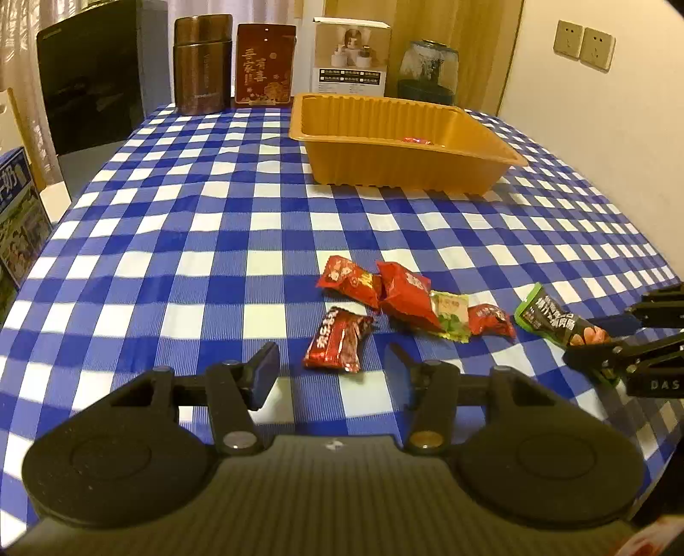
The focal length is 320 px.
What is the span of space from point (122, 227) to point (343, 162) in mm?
234

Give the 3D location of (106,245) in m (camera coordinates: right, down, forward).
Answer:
(-0.207, -0.022, 0.236)

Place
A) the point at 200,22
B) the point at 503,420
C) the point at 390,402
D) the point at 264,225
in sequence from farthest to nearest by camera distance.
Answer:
the point at 200,22 > the point at 264,225 > the point at 390,402 > the point at 503,420

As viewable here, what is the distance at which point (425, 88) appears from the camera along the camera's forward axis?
56.1 centimetres

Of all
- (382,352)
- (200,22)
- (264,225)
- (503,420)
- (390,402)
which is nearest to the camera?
(503,420)

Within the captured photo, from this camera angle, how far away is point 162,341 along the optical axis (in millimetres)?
179

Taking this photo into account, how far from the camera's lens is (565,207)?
1.282 ft

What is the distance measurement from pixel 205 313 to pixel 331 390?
0.321ft

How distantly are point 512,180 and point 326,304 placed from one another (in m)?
0.383

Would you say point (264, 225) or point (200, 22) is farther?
point (200, 22)

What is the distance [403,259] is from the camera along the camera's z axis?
10.51 inches

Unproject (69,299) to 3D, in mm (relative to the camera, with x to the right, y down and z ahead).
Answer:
(-209, 23, 187)

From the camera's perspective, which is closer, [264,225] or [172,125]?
[264,225]

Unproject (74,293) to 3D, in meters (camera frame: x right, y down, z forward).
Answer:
(-0.207, 0.019, 0.192)

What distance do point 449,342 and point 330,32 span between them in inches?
20.45

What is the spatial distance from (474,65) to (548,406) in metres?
0.852

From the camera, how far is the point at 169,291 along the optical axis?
0.690 ft

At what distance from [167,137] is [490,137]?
1.582ft

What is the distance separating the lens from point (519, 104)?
2.140 feet

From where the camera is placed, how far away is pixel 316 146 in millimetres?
300

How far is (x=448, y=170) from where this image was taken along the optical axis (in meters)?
0.331

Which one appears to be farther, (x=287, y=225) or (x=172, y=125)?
(x=172, y=125)

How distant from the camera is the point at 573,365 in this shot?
0.607 ft
